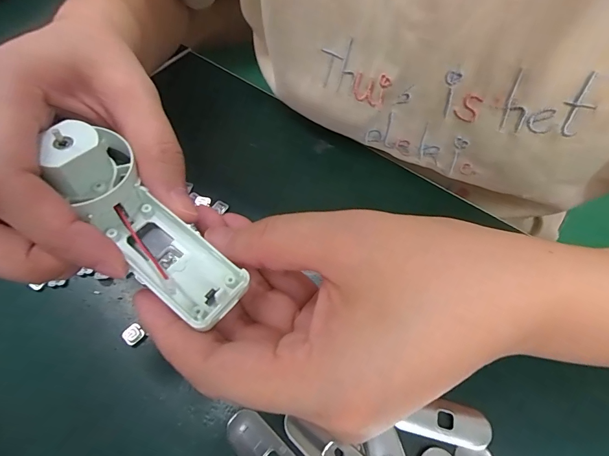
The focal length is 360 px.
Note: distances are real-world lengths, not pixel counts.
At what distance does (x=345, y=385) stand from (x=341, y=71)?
194mm

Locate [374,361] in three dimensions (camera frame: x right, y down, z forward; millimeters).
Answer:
(18, 35, 96)

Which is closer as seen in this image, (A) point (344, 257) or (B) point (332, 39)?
(A) point (344, 257)

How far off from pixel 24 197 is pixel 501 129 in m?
0.215

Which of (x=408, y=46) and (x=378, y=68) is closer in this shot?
(x=408, y=46)

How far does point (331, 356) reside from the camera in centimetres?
9.5

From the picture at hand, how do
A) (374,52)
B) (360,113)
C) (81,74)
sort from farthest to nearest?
1. (360,113)
2. (374,52)
3. (81,74)

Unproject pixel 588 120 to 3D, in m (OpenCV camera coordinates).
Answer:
(0.136, -0.051, 0.175)

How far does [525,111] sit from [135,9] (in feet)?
0.772

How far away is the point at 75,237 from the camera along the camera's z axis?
0.114 m

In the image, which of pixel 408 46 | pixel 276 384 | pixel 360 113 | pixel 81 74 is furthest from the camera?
pixel 360 113

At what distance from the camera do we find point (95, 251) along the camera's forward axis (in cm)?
11.7

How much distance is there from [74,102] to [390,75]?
15.7 cm

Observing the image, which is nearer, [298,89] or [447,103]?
[447,103]

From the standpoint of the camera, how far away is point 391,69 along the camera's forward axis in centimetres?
20.5

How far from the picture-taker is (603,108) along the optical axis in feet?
0.553

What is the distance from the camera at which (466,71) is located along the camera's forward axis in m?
0.195

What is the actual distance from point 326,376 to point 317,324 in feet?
0.048

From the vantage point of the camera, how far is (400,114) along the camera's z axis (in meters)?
0.234

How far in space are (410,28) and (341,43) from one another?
1.98 inches

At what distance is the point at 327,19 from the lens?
0.214 meters

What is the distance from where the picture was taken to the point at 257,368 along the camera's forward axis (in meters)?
0.101

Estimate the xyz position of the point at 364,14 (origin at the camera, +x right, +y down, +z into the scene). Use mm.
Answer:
(33, -119, 203)
